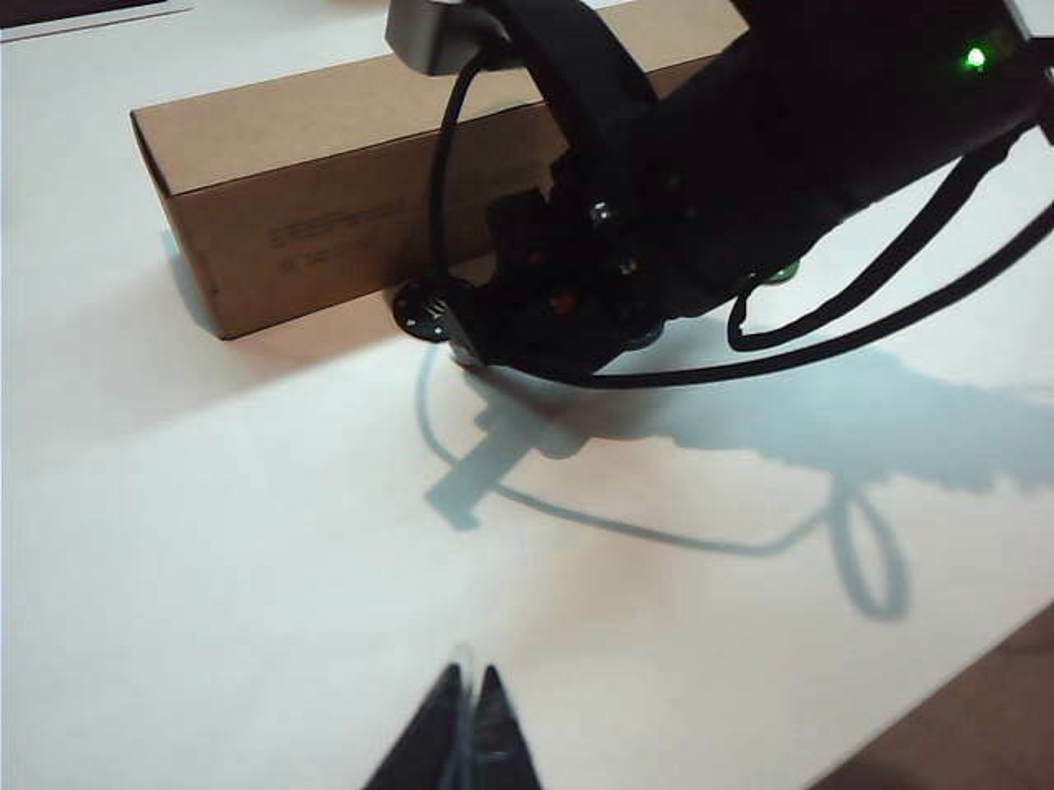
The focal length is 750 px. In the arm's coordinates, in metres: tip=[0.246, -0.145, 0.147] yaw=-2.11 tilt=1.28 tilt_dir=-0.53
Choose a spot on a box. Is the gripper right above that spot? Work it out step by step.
Box: at (315, 183)
Where the gripper would land: below the picture
Gap right in the picture ≈ -0.077 m
Gap up in the picture ≈ 0.208 m
Picture right, in the arm's axes = (cos(yaw), sin(yaw)) = (cos(-2.11), sin(-2.11)) = (-0.513, -0.858)
Picture up, in the arm's axes = (-sin(yaw), cos(yaw)) = (0.858, -0.513)
Move = gap right × picture right + gap up × picture up = -0.077 × (-0.513, -0.858) + 0.208 × (0.858, -0.513) = (0.218, -0.041) m
New position = tip + move = (0.246, -0.145) + (0.218, -0.041) = (0.464, -0.186) m
Distance to move = √(0.218² + (-0.041)²) = 0.222 m
Lined up (within 0.02 m)? 0.222 ≥ 0.02, so no
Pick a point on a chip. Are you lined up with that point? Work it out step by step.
Chip: at (425, 306)
Where the gripper would land: below the picture
Gap right in the picture ≈ -0.043 m
Gap up in the picture ≈ 0.208 m
Picture right, in the arm's axes = (cos(yaw), sin(yaw)) = (cos(-2.11), sin(-2.11)) = (-0.513, -0.858)
Picture up, in the arm's axes = (-sin(yaw), cos(yaw)) = (0.858, -0.513)
Move = gap right × picture right + gap up × picture up = -0.043 × (-0.513, -0.858) + 0.208 × (0.858, -0.513) = (0.201, -0.070) m
New position = tip + move = (0.246, -0.145) + (0.201, -0.070) = (0.447, -0.215) m
Distance to move = √(0.201² + (-0.070)²) = 0.213 m
Lined up (within 0.02 m)? 0.213 ≥ 0.02, so no
